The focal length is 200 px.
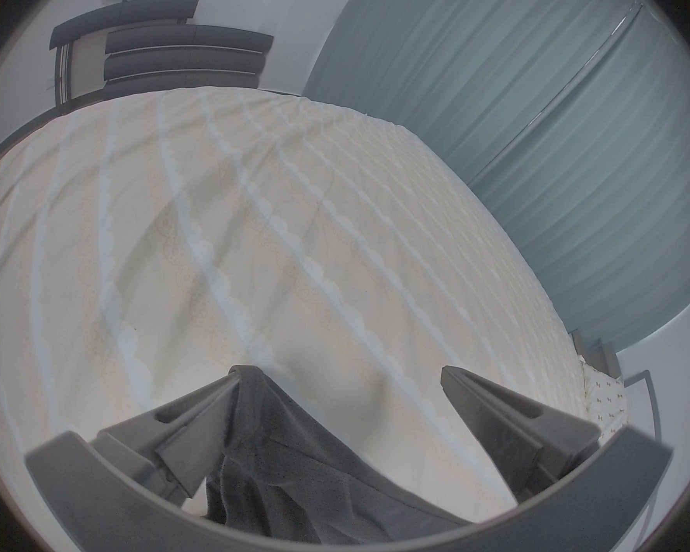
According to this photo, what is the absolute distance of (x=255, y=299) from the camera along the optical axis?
0.468ft

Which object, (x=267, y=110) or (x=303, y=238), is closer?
(x=303, y=238)

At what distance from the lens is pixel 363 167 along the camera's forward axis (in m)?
0.345

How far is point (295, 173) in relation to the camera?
24.1cm

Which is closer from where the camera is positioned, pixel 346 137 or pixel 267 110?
pixel 267 110

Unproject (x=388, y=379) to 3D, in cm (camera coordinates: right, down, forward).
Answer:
(3.7, 8.8, 15.9)

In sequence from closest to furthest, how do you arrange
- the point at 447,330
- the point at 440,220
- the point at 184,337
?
the point at 184,337, the point at 447,330, the point at 440,220

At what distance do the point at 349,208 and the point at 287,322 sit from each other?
0.171 m

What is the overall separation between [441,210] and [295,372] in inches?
17.59

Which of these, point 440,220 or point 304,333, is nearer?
point 304,333

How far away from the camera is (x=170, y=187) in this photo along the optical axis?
14.5 centimetres

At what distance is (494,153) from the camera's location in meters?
0.867

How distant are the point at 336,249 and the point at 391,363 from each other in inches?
4.83

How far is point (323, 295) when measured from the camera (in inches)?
6.78

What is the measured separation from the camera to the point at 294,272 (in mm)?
170

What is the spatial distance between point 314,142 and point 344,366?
35.1cm

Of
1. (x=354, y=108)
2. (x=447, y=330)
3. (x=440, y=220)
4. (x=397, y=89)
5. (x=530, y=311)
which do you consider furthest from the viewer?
(x=354, y=108)

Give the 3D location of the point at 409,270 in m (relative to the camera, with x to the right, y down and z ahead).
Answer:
(0.081, -0.007, 0.247)

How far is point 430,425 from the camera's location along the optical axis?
152mm

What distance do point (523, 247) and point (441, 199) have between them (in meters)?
1.006

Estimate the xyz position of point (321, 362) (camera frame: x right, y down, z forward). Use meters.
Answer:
(-0.018, 0.064, 0.142)

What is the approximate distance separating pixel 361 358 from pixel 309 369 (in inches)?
1.80

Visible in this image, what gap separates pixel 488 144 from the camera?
873 mm
